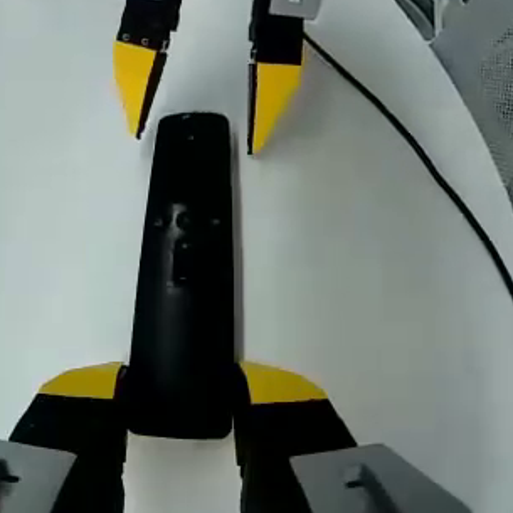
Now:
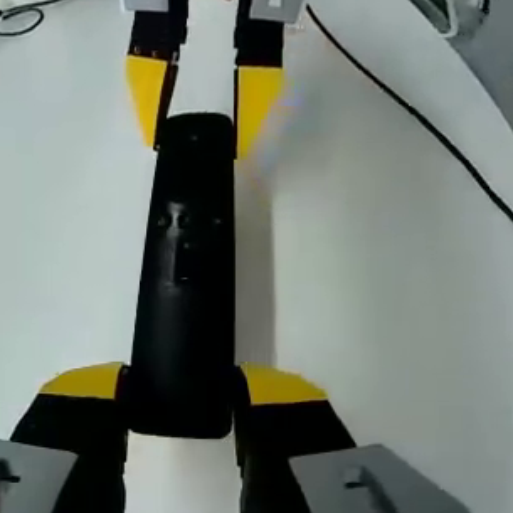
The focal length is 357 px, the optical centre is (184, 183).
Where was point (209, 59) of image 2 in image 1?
hidden
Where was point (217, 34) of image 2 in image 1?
hidden
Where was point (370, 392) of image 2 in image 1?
hidden
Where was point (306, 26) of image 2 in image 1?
out of view
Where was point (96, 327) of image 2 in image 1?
out of view
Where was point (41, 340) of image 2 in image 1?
out of view
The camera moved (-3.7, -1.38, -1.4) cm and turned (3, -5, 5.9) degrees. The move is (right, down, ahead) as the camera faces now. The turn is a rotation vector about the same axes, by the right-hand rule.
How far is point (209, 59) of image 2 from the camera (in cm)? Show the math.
Same point in image 1: hidden, so can't triangulate
Depth by eye ≈ 31.5 cm
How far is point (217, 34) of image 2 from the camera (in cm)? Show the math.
Same point in image 1: hidden, so can't triangulate
Depth by eye ≈ 34.5 cm
